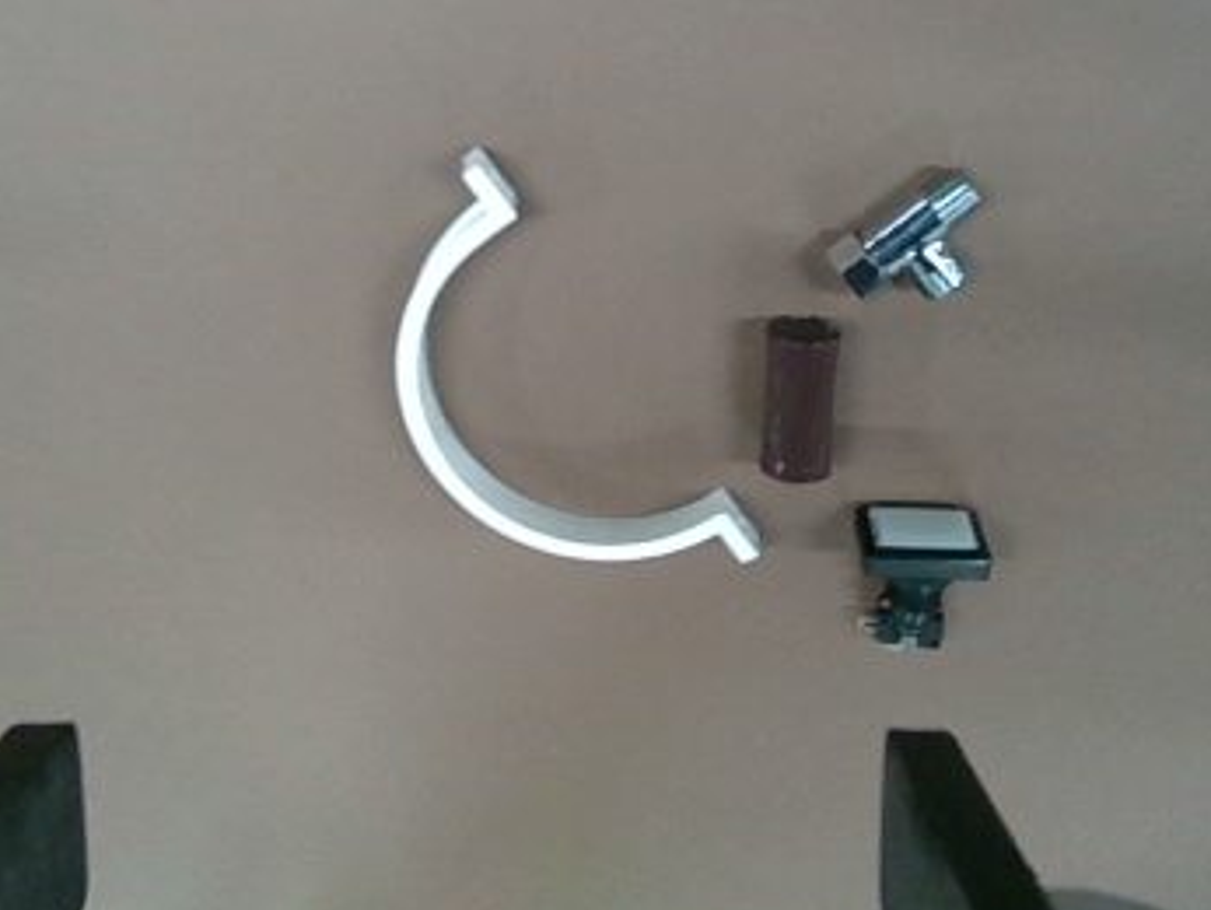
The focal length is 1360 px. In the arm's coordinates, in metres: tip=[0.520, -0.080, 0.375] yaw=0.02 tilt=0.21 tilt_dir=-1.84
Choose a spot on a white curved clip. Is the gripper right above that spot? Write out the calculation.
White curved clip: at (708, 519)
Going straight down, the gripper lands at: (600, 169)
Offset right in the picture ≈ 0.043 m
Offset up in the picture ≈ -0.143 m
Picture right, in the arm's axes = (cos(yaw), sin(yaw)) = (cos(0.02), sin(0.02)) = (1.000, 0.020)
Picture up, in the arm's axes = (-sin(yaw), cos(yaw)) = (-0.020, 1.000)
Move = offset right × picture right + offset up × picture up = 0.043 × (1.000, 0.020) + (-0.143) × (-0.020, 1.000) = (0.046, -0.142) m
Target = tip + move = (0.520, -0.080) + (0.046, -0.142) = (0.566, -0.222) m
Length of the move = √(0.046² + (-0.142)²) = 0.149 m
Lined up (within 0.02 m)? 0.149 ≥ 0.02, so no
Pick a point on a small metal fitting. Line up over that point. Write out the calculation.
Small metal fitting: at (911, 250)
Going straight down, the gripper lands at: (600, 169)
Offset right in the picture ≈ 0.117 m
Offset up in the picture ≈ -0.027 m
Picture right, in the arm's axes = (cos(yaw), sin(yaw)) = (cos(0.02), sin(0.02)) = (1.000, 0.020)
Picture up, in the arm's axes = (-sin(yaw), cos(yaw)) = (-0.020, 1.000)
Move = offset right × picture right + offset up × picture up = 0.117 × (1.000, 0.020) + (-0.027) × (-0.020, 1.000) = (0.118, -0.025) m
Target = tip + move = (0.520, -0.080) + (0.118, -0.025) = (0.638, -0.105) m
Length of the move = √(0.118² + (-0.025)²) = 0.121 m
Lined up to begin with (within 0.02 m)? 0.121 ≥ 0.02, so no
